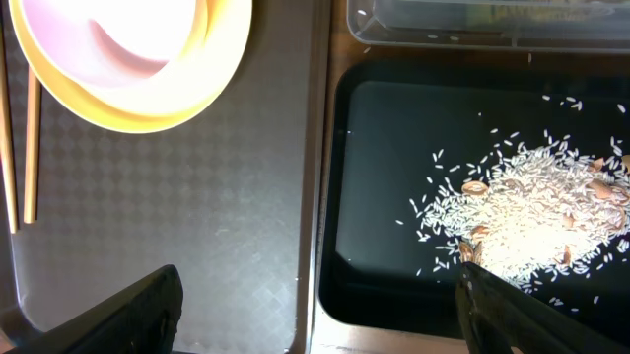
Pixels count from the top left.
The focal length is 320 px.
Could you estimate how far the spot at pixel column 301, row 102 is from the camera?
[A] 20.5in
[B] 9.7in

[B] 9.7in

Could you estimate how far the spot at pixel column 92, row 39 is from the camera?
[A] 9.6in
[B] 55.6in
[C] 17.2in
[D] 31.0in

[A] 9.6in

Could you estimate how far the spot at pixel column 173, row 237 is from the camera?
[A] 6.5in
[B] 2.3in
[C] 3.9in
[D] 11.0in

[D] 11.0in

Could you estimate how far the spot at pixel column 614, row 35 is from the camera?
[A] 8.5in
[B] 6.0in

[A] 8.5in

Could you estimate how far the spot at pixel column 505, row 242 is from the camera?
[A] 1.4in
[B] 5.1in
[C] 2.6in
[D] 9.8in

[D] 9.8in

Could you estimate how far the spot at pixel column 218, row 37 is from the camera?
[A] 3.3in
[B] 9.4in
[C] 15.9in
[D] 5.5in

[B] 9.4in

